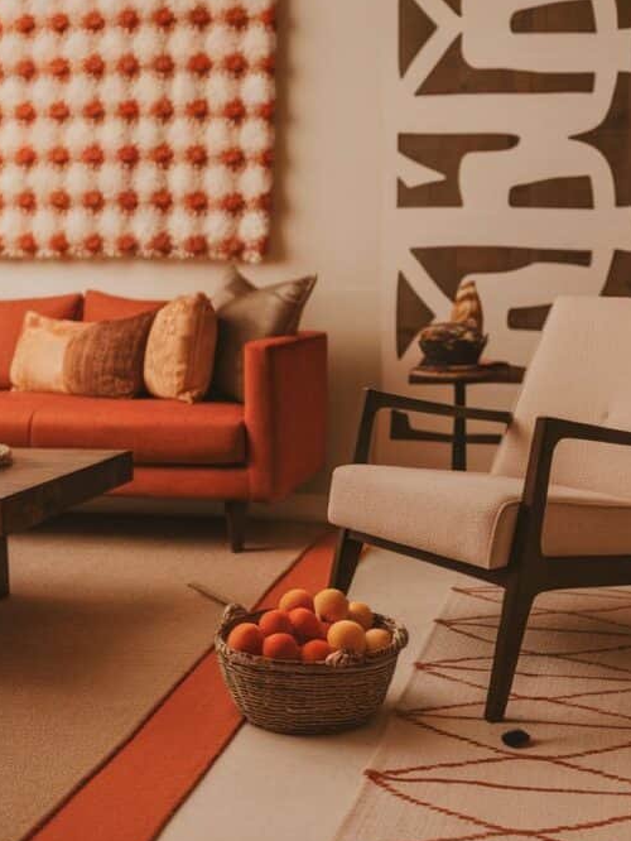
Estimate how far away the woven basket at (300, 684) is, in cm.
247.7
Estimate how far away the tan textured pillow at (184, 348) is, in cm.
437.5
